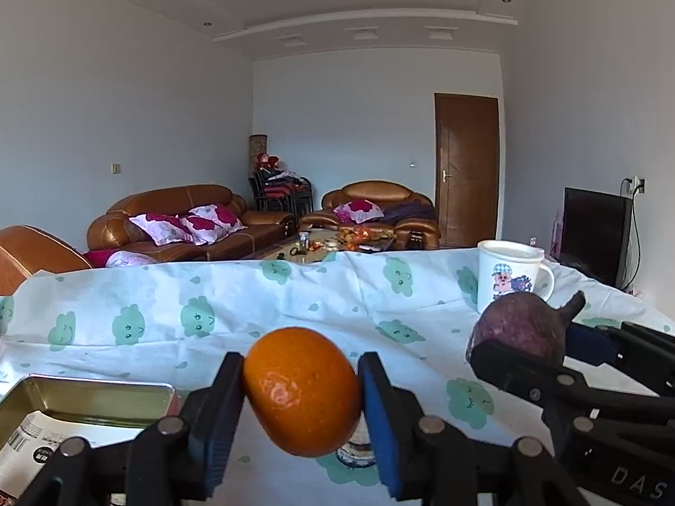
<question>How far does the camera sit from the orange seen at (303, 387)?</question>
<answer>Estimated at 98 mm.</answer>
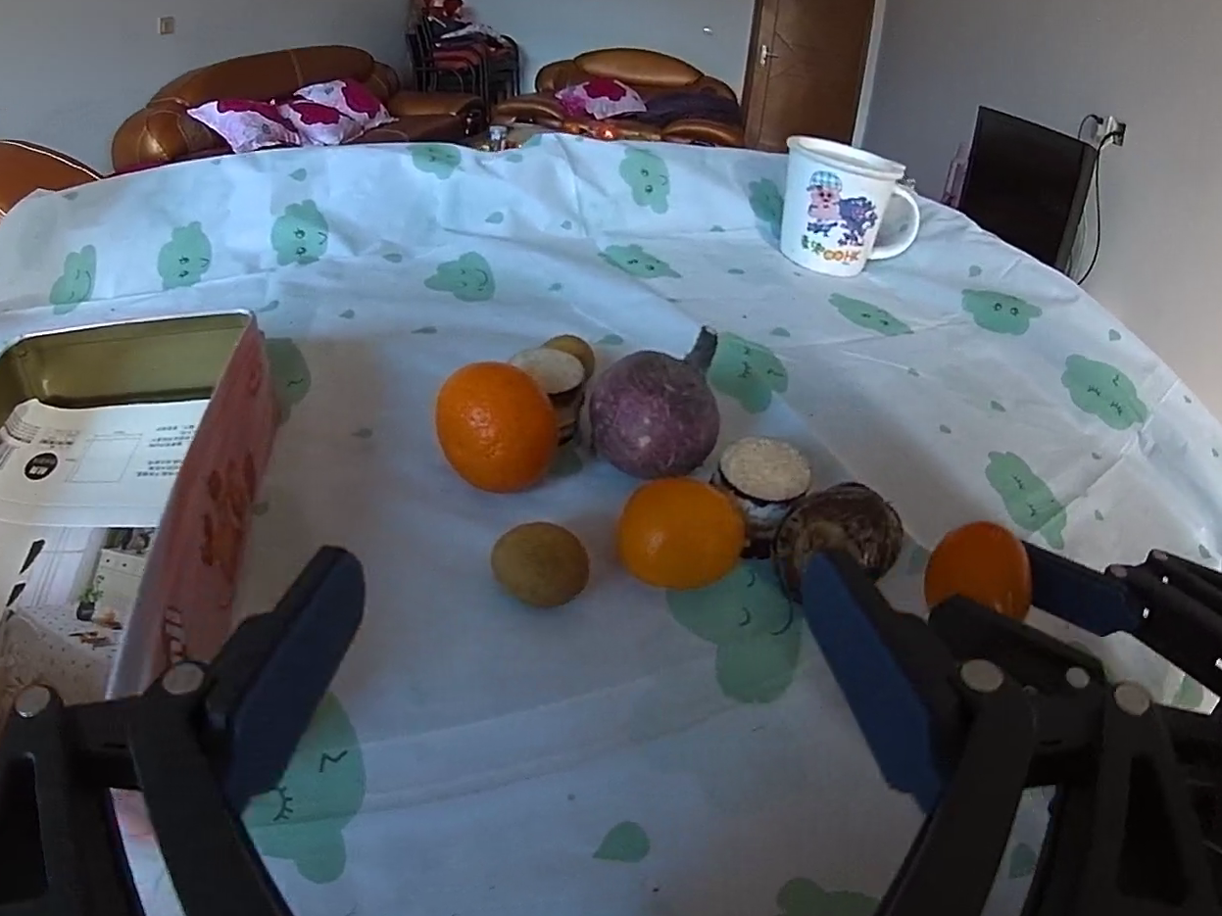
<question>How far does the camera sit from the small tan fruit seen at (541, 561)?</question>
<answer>Estimated at 170 mm.</answer>
